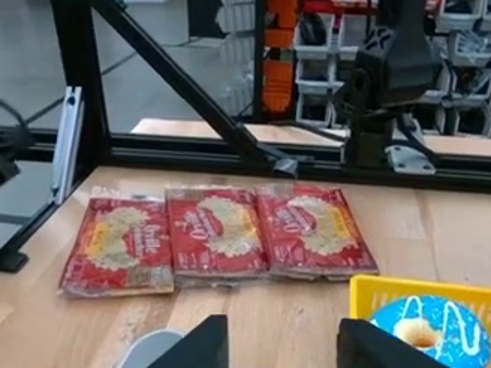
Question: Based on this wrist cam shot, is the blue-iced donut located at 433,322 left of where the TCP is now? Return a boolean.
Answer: false

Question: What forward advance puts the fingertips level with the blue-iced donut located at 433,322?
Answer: about 7.3 inches

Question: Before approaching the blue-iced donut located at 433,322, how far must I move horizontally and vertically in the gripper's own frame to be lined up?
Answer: right: 4.8 inches; down: 4.0 inches

